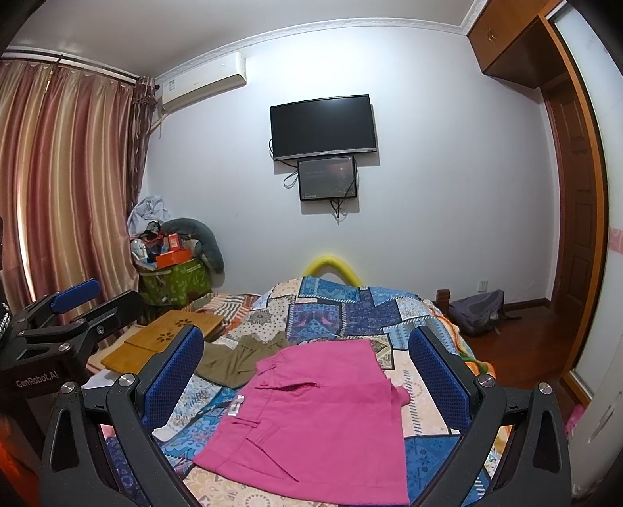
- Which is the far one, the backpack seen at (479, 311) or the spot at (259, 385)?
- The backpack seen at (479, 311).
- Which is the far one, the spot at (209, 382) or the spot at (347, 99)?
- The spot at (347, 99).
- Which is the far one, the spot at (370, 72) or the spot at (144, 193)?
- The spot at (144, 193).
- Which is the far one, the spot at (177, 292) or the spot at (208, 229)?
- The spot at (208, 229).
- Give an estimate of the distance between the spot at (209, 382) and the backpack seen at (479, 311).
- Approximately 165 centimetres.
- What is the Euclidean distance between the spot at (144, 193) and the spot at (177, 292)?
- Approximately 113 centimetres.
